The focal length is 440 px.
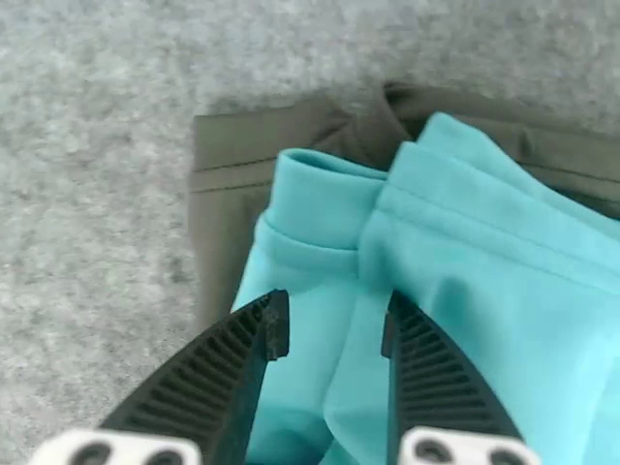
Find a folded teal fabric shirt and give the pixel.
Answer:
(465,281)

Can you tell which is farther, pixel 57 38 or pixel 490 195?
pixel 57 38

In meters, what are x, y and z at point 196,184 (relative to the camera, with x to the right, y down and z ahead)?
(-0.041, -0.016, 0.147)

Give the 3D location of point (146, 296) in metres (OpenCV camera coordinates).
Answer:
(-0.067, 0.025, 0.170)

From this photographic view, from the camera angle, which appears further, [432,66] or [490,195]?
[432,66]

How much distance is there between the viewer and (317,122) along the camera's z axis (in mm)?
139

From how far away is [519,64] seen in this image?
153mm

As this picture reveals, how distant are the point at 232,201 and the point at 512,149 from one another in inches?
3.54

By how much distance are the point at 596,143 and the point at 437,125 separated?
0.054 metres

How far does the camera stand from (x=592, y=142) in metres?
0.136

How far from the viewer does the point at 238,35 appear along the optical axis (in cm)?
14.6

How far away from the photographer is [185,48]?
14.6 centimetres

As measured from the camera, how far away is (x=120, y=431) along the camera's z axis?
75mm

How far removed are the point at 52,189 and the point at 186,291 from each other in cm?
5.9

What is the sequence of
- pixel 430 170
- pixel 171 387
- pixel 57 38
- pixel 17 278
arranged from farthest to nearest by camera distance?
1. pixel 17 278
2. pixel 57 38
3. pixel 430 170
4. pixel 171 387

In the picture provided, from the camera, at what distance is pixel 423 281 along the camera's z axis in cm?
12.6

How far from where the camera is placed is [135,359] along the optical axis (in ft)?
0.582

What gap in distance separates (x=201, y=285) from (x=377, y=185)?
8.0 cm
